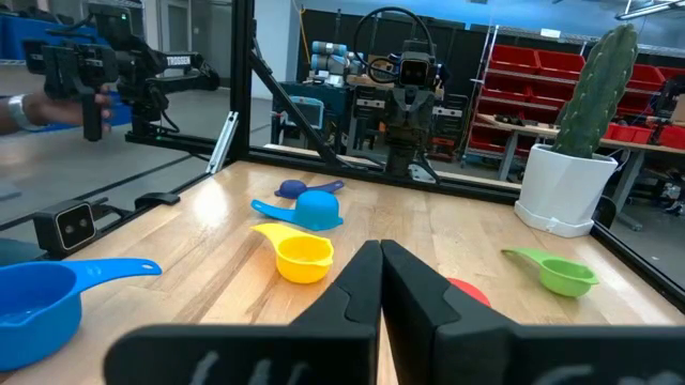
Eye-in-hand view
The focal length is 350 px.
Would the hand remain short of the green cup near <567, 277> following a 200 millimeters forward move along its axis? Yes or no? Yes
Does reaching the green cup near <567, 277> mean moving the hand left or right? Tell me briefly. For the green cup near <567, 277>, it's right.
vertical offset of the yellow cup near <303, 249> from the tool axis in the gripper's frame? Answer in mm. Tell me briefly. It's 153 millimeters down in the gripper's frame.
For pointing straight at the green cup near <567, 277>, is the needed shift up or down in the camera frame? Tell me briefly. Nudge it down.
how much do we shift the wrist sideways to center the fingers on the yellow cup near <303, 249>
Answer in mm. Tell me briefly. Should be 61 millimeters to the left.
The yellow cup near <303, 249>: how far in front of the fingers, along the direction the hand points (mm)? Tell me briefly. It's 269 millimeters.
